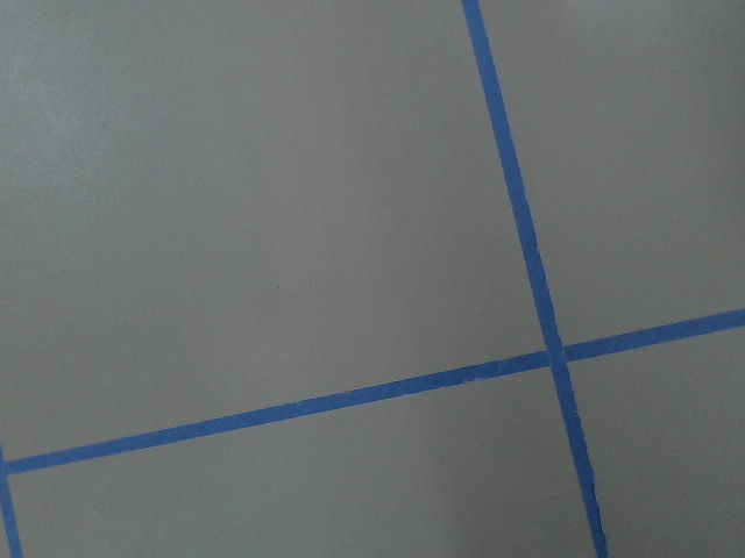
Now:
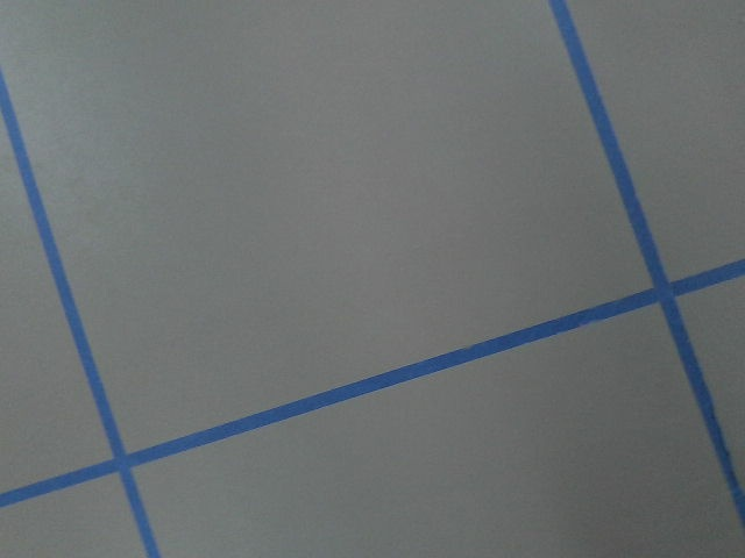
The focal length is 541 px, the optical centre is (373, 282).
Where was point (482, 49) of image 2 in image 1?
[395, 85]
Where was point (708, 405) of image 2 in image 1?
[591, 480]
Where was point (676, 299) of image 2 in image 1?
[568, 365]
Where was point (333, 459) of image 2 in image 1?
[205, 491]
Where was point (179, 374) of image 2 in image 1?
[64, 387]
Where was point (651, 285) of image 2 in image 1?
[544, 347]
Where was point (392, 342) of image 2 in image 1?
[276, 377]
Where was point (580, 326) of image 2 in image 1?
[466, 382]
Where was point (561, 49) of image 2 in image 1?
[475, 92]
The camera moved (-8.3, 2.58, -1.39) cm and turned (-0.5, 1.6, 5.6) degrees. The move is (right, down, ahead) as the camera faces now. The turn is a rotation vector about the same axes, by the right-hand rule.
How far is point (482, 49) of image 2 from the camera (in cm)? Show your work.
Same point in image 1: (395, 85)
Lens distortion: small
Without the rotation = (395, 85) rotated by (0.5, -1.6, -5.6) degrees = (360, 79)
Shift in x = 360 - 482 = -122 px
Pixels from centre = 360 - 373 = -13 px
Depth = (focal length * move right - pixels from centre * move ahead) / shift = (541 * (-8.3) - (-13) * (-1.39)) / (-122) = (-4490.3 - 18.07) / (-122) = -4508.37 / (-122) = 37.0 cm
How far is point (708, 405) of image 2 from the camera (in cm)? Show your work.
Same point in image 1: (591, 480)
Lens distortion: small
Without the rotation = (591, 480) rotated by (0.5, -1.6, -5.6) degrees = (591, 451)
Shift in x = 591 - 708 = -117 px
Pixels from centre = 591 - 373 = 218 px
Depth = (focal length * move right - pixels from centre * move ahead) / shift = (541 * (-8.3) - 218 * (-1.39)) / (-117) = (-4490.3 - (-303.02)) / (-117) = -4187.28 / (-117) = 35.8 cm
